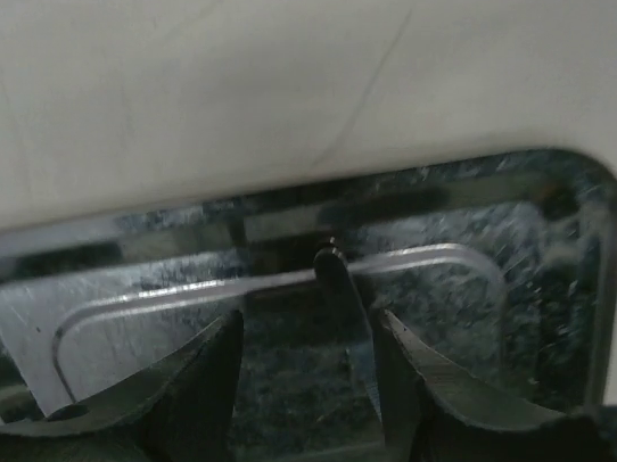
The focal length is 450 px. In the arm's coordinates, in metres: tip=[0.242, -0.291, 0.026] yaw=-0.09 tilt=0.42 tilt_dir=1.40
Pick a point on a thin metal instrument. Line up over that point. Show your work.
Thin metal instrument: pixel (339, 285)
Where the gripper would land: (308, 297)
Error right in the picture ≈ 0.012 m
Error up in the picture ≈ 0.005 m
Picture right, in the arm's axes = (cos(yaw), sin(yaw)) = (cos(-0.09), sin(-0.09)) = (0.996, -0.090)
Picture up, in the arm's axes = (-sin(yaw), cos(yaw)) = (0.090, 0.996)
Move = error right × picture right + error up × picture up = 0.012 × (0.996, -0.090) + 0.005 × (0.090, 0.996) = (0.012, 0.004) m
Target = tip + move = (0.242, -0.291) + (0.012, 0.004) = (0.254, -0.287) m
Length of the move = √(0.012² + 0.004²) = 0.013 m
Lined up before the move (within 0.02 m)? 0.013 < 0.02, so yes
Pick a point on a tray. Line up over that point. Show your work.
Tray: pixel (598, 211)
Where the gripper would land: (308, 297)
Error right in the picture ≈ 0.101 m
Error up in the picture ≈ 0.032 m
Picture right, in the arm's axes = (cos(yaw), sin(yaw)) = (cos(-0.09), sin(-0.09)) = (0.996, -0.090)
Picture up, in the arm's axes = (-sin(yaw), cos(yaw)) = (0.090, 0.996)
Move = error right × picture right + error up × picture up = 0.101 × (0.996, -0.090) + 0.032 × (0.090, 0.996) = (0.103, 0.023) m
Target = tip + move = (0.242, -0.291) + (0.103, 0.023) = (0.345, -0.268) m
Length of the move = √(0.103² + 0.023²) = 0.106 m
Lined up before the move (within 0.02 m)? 0.106 ≥ 0.02, so no
